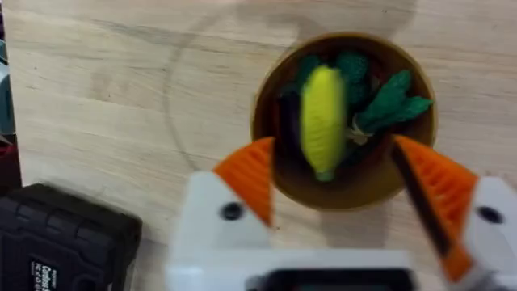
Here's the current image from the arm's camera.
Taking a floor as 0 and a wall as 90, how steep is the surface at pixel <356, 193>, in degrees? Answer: 78
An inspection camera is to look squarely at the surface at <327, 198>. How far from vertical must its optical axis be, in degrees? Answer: 78
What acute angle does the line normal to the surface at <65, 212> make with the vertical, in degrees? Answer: 63
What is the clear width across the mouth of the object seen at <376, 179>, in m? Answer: 0.135
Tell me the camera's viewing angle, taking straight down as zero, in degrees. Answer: 14
